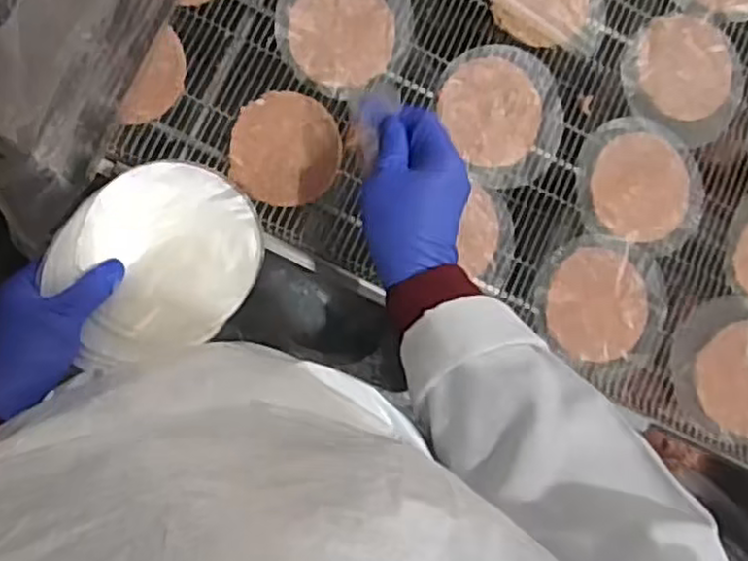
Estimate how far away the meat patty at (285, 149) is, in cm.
59.2
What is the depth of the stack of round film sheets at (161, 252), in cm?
49.2
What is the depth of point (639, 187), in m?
0.62
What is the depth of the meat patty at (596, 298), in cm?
60.9
